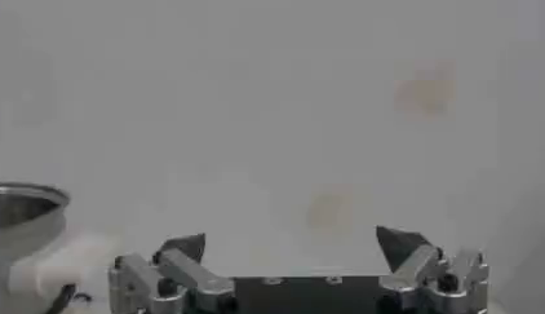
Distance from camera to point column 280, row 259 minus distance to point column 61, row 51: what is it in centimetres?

10.5 cm

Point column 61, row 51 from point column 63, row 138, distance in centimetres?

12.3 cm

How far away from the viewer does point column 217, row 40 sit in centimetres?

61.1 cm

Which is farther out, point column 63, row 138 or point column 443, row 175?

Point column 443, row 175

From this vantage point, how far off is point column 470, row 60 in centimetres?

67.5 cm

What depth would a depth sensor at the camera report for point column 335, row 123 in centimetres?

64.7 cm

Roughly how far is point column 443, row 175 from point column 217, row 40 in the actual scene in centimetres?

42.5 cm

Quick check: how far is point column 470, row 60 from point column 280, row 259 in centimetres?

44.5 cm

